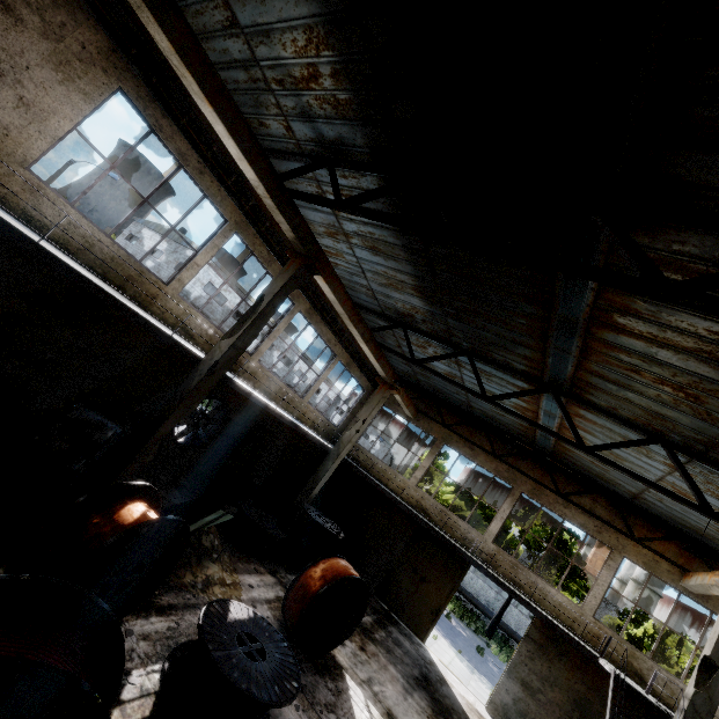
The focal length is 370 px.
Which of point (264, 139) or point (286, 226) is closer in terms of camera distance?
point (286, 226)

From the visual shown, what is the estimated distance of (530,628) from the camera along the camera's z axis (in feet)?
46.4

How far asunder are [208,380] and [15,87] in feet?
21.6

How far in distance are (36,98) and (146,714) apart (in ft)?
35.1

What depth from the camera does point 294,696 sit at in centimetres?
583

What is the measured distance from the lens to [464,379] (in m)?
15.5

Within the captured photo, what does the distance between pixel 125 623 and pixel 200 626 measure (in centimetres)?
144

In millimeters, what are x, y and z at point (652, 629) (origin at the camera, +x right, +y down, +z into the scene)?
(16513, 15199, 20693)

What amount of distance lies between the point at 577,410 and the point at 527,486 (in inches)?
252

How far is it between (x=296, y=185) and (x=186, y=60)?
4747mm

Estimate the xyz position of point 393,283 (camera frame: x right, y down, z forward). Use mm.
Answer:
(1097, -2530, 12224)

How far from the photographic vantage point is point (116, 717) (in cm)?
473

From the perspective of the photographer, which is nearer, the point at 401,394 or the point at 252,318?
the point at 252,318

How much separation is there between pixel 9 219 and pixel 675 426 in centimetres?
1468

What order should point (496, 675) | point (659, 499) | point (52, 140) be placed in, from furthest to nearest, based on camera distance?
point (496, 675) > point (659, 499) > point (52, 140)

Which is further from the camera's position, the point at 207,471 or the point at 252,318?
the point at 207,471

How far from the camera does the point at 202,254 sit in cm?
1088

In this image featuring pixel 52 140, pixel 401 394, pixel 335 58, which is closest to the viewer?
pixel 335 58

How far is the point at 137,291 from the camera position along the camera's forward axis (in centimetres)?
1000

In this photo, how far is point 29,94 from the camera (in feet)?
23.5

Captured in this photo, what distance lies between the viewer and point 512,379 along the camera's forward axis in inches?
501

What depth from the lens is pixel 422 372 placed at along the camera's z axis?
18280 mm

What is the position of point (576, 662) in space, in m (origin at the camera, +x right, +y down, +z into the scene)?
(7.82, 10.95, 13.26)
